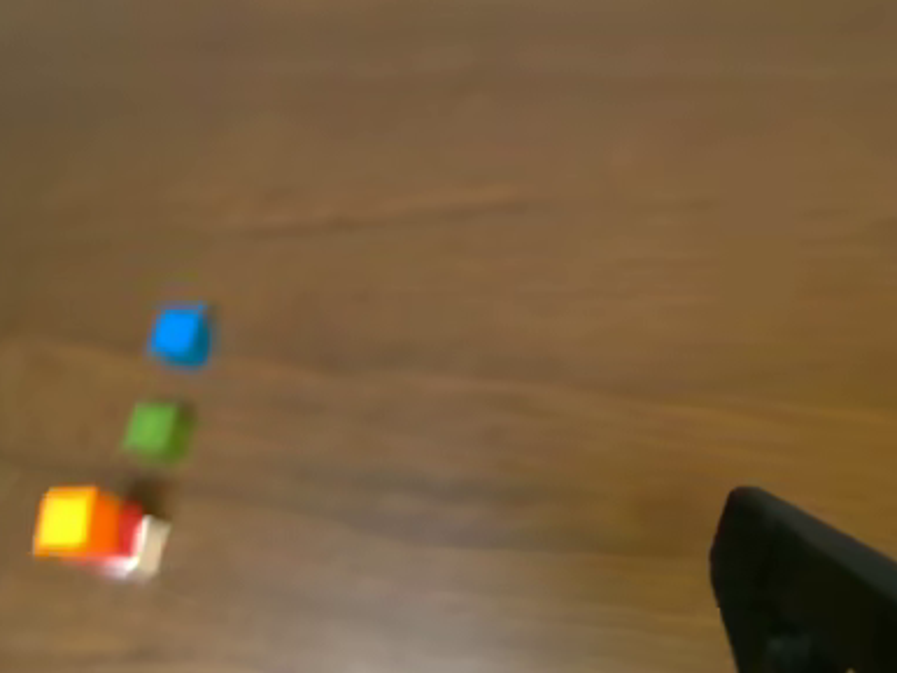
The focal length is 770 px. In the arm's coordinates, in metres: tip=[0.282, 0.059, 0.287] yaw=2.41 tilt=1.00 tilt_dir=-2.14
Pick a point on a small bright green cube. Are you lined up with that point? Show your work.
Small bright green cube: at (157, 434)
Spot straight below the gripper: (492, 650)
Error right in the image ≈ -0.183 m
Error up in the image ≈ 0.110 m
Image right, in the arm's axes = (cos(yaw), sin(yaw)) = (cos(2.41), sin(2.41)) = (-0.744, 0.668)
Image up, in the arm's axes = (-sin(yaw), cos(yaw)) = (-0.668, -0.744)
Move = error right · image right + error up · image up = -0.183 · (-0.744, 0.668) + 0.110 · (-0.668, -0.744) = (0.063, -0.204) m
New position = tip + move = (0.282, 0.059) + (0.063, -0.204) = (0.345, -0.145) m
Distance to move = √(0.063² + (-0.204)²) = 0.214 m
Lined up (within 0.02 m)? 0.214 ≥ 0.02, so no
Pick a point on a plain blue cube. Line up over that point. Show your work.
Plain blue cube: at (178, 336)
Spot straight below the gripper: (492, 650)
Error right in the image ≈ -0.168 m
Error up in the image ≈ 0.161 m
Image right, in the arm's axes = (cos(yaw), sin(yaw)) = (cos(2.41), sin(2.41)) = (-0.744, 0.668)
Image up, in the arm's axes = (-sin(yaw), cos(yaw)) = (-0.668, -0.744)
Move = error right · image right + error up · image up = -0.168 · (-0.744, 0.668) + 0.161 · (-0.668, -0.744) = (0.017, -0.232) m
New position = tip + move = (0.282, 0.059) + (0.017, -0.232) = (0.299, -0.173) m
Distance to move = √(0.017² + (-0.232)²) = 0.233 m
Lined up already (within 0.02 m)? 0.233 ≥ 0.02, so no
